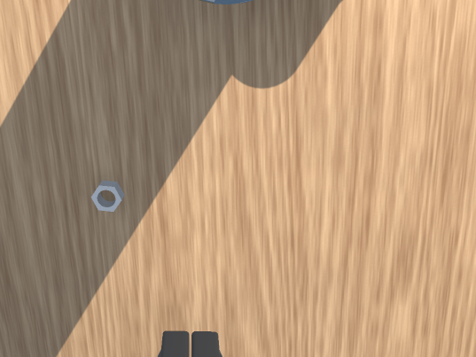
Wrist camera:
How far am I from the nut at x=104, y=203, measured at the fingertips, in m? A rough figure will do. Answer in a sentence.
Measured from the fingertips, the nut at x=104, y=203 is 0.10 metres away.

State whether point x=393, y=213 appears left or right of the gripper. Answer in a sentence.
To line up with point x=393, y=213, the gripper must shift right.

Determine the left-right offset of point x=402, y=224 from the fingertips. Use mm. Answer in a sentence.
Centering the tool tip on point x=402, y=224 calls for a sideways translation of 100 millimetres right.

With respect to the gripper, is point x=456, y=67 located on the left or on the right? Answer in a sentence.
Relative to the gripper, point x=456, y=67 is on the right.

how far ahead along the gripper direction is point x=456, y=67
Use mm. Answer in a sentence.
In the pointing direction, the distance still to close between the jaws and point x=456, y=67 is 89 millimetres.

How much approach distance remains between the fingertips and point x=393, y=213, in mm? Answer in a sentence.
To be level with point x=393, y=213, the gripper must still advance 93 millimetres.

